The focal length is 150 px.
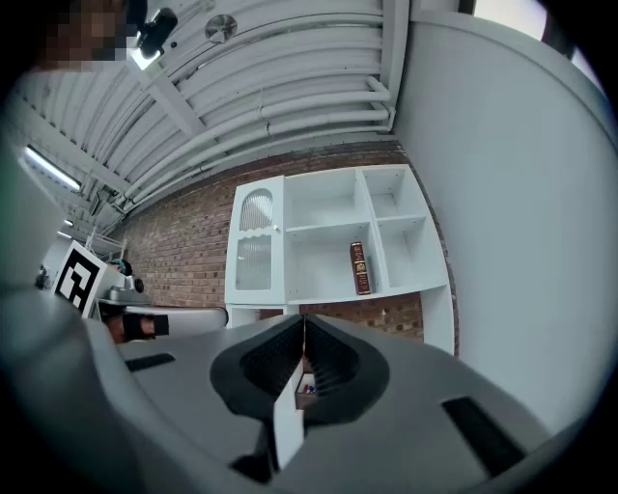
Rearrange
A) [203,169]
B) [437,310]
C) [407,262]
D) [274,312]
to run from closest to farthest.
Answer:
[437,310] < [407,262] < [274,312] < [203,169]

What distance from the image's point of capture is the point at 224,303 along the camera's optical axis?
0.921 m

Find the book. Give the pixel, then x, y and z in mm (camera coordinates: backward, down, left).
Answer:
(359, 267), at (-578, 94, -208)

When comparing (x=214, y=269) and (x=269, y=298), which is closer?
(x=269, y=298)

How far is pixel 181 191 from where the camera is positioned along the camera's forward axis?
1.471 metres

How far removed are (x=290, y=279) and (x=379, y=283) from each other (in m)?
0.388

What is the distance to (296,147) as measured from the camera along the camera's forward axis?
1.266 m

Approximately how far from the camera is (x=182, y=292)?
101.6 cm

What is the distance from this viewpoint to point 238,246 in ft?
2.177

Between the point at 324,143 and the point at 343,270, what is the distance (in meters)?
1.194

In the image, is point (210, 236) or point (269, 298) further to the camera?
point (210, 236)

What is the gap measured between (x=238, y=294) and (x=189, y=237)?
106.4 centimetres

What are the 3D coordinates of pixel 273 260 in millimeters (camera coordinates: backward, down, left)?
(-606, 68, 151)

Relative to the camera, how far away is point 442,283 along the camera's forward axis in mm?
480

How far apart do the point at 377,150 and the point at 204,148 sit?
1690mm

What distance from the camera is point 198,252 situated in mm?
1100

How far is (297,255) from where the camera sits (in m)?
0.866

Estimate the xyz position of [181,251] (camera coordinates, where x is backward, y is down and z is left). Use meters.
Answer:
(-1.151, 0.062, 1.247)
